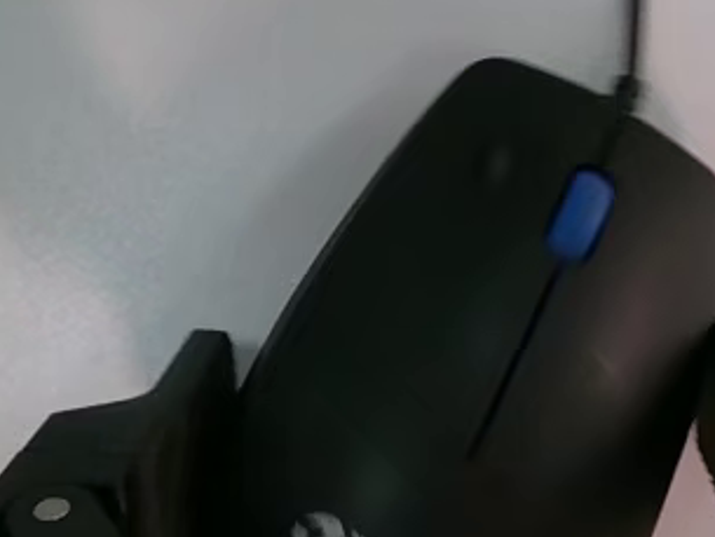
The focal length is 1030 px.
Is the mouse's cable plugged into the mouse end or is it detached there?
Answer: The cable is attached at the front of the mouse.
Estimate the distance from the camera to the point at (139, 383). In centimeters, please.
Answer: 15.9 centimetres
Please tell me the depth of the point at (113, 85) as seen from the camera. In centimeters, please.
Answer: 16.5 centimetres
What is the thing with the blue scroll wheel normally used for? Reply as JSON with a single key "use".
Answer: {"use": "moving the cursor and clicking on a computer"}
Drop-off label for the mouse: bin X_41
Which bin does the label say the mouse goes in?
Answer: The label says it goes in bin X_41.
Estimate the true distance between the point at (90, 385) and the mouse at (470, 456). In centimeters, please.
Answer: 6.3 centimetres
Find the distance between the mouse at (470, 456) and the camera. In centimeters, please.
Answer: 12.7 centimetres
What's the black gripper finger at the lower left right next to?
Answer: It's right next to the black computer mouse.
